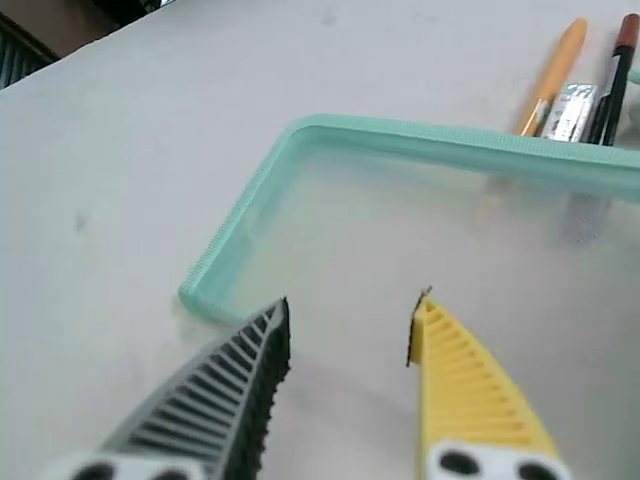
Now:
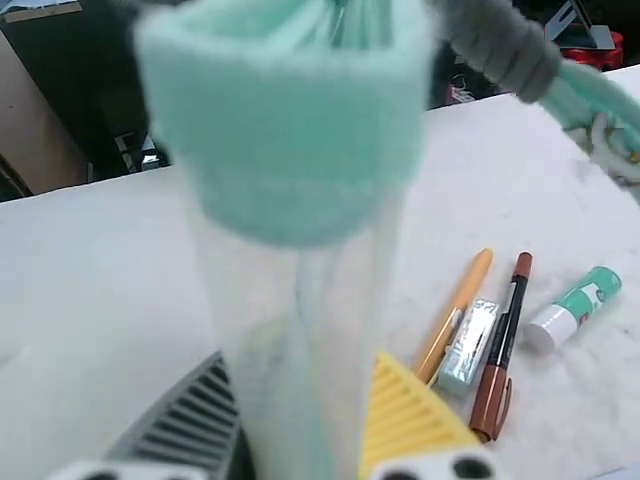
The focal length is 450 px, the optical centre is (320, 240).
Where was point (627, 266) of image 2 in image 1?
out of view
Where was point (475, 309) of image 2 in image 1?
[566, 96]
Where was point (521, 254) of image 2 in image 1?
[626, 18]
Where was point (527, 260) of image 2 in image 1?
[634, 24]
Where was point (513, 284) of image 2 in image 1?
[616, 58]
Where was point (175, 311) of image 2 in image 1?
[219, 154]
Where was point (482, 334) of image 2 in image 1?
[576, 125]
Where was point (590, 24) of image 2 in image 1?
out of view
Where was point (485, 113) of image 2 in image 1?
out of view
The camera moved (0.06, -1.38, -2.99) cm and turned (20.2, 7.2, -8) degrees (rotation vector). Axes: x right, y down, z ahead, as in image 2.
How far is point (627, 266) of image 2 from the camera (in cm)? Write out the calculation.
Match in image 1: out of view, so can't triangulate
Depth: about 29.9 cm
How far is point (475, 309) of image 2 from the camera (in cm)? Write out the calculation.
Match in image 1: (566, 96)
Lens distortion: small
Without the rotation = (566, 96) rotated by (-20.2, -7.2, 8) degrees = (495, 291)
Shift in x = 495 - 475 = 20 px
Pixels from centre = 495 - 320 = 175 px
Depth = (focal length * move right - pixels from centre * move ahead) / shift = (450 * 0.06 - 175 * (-2.99)) / 20 = (27 - (-523.25)) / 20 = 550.25 / 20 = 27.5 cm
